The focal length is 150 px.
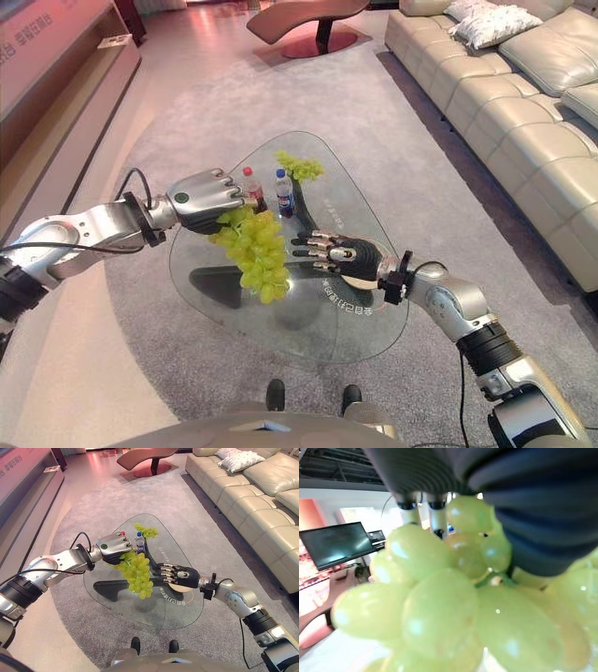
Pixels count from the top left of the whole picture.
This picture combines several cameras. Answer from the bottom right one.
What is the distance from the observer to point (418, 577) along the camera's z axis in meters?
0.07

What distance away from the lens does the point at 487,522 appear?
0.249 feet

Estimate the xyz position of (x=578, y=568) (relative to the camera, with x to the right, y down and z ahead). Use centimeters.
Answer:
(6.5, 0.0, 7.5)

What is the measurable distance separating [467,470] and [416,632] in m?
0.06

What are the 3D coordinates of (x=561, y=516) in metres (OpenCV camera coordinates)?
(0.036, -0.017, 0.048)

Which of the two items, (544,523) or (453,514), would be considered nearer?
(544,523)

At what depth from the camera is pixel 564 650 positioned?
0.06 meters

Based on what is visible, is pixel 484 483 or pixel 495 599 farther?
pixel 495 599

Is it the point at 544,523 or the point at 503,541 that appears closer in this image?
the point at 544,523

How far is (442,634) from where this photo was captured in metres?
0.06

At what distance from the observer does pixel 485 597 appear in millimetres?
82

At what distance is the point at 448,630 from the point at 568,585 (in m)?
0.07

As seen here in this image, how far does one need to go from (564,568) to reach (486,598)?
3.8 centimetres

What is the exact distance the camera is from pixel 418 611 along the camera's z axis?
0.06 m

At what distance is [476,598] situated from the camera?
0.08m

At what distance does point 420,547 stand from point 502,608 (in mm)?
52

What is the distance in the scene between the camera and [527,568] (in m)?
0.07
